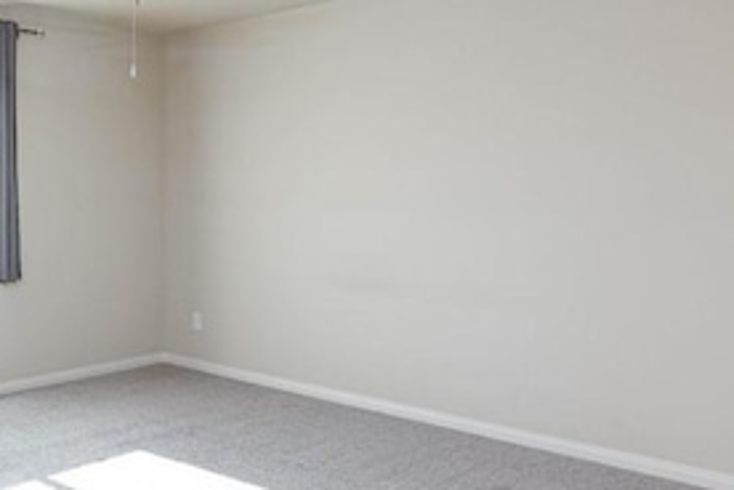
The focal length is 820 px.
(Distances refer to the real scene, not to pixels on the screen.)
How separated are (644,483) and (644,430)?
0.91 feet

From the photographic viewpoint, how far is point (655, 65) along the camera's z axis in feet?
13.9

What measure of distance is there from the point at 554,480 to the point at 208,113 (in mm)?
3327

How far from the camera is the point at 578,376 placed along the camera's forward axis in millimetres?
4558

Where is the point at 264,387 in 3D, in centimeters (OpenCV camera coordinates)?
(-72, 96, 560)

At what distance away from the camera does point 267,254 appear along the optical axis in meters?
5.67

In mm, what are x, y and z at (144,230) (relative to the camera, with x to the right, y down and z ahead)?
(-1685, -108, 6033)

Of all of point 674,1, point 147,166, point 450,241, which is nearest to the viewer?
point 674,1

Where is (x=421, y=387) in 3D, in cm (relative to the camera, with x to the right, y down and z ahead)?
(27, 82, 505)

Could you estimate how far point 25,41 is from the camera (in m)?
5.02

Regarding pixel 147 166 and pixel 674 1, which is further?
pixel 147 166

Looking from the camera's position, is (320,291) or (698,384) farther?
(320,291)

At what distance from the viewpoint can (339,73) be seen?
525 centimetres

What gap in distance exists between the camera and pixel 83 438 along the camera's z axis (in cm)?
423

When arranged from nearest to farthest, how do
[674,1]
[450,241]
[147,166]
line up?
1. [674,1]
2. [450,241]
3. [147,166]

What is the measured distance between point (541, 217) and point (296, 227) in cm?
162

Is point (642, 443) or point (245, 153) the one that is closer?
point (642, 443)

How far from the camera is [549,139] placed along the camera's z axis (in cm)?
456

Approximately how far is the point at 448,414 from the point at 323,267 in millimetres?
1179

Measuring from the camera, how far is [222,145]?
583cm

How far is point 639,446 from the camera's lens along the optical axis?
4405 mm

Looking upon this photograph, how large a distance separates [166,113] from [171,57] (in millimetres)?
428

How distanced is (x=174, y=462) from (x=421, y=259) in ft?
6.22
